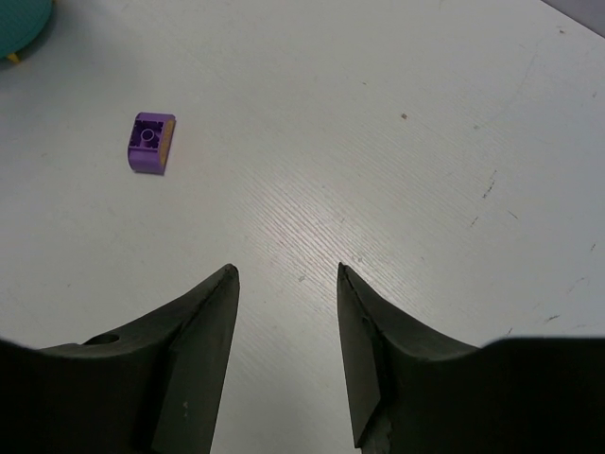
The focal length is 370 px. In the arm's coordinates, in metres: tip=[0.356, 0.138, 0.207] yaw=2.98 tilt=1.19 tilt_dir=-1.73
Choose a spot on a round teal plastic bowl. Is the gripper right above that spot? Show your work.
Round teal plastic bowl: pixel (24, 18)
Going straight down, the gripper lands at: (299, 315)
Offset right in the picture ≈ -0.288 m
Offset up in the picture ≈ 0.296 m
Picture right, in the arm's axes = (cos(yaw), sin(yaw)) = (cos(2.98), sin(2.98)) = (-0.987, 0.161)
Picture up, in the arm's axes = (-sin(yaw), cos(yaw)) = (-0.161, -0.987)
Move = offset right × picture right + offset up × picture up = -0.288 × (-0.987, 0.161) + 0.296 × (-0.161, -0.987) = (0.237, -0.339) m
New position = tip + move = (0.356, 0.138) + (0.237, -0.339) = (0.593, -0.201) m
Length of the move = √(0.237² + (-0.339)²) = 0.414 m
Lined up (within 0.02 m)? 0.414 ≥ 0.02, so no
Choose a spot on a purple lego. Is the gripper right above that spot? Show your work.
Purple lego: pixel (154, 128)
Going straight down, the gripper lands at: (299, 315)
Offset right in the picture ≈ -0.147 m
Offset up in the picture ≈ 0.181 m
Picture right, in the arm's axes = (cos(yaw), sin(yaw)) = (cos(2.98), sin(2.98)) = (-0.987, 0.161)
Picture up, in the arm's axes = (-sin(yaw), cos(yaw)) = (-0.161, -0.987)
Move = offset right × picture right + offset up × picture up = -0.147 × (-0.987, 0.161) + 0.181 × (-0.161, -0.987) = (0.116, -0.202) m
New position = tip + move = (0.356, 0.138) + (0.116, -0.202) = (0.472, -0.064) m
Length of the move = √(0.116² + (-0.202)²) = 0.233 m
Lined up (within 0.02 m)? 0.233 ≥ 0.02, so no
